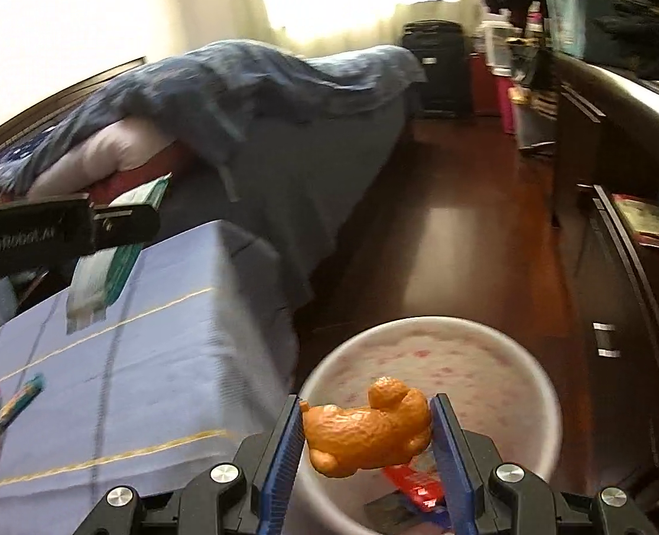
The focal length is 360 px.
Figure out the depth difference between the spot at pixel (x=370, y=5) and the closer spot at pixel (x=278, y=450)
219.2cm
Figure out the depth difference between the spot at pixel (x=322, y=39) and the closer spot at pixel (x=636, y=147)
206.5cm
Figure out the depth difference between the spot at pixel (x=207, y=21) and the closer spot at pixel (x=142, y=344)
238.0cm
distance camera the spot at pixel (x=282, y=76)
68.5cm
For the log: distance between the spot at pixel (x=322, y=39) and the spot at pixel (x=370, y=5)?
49.4cm
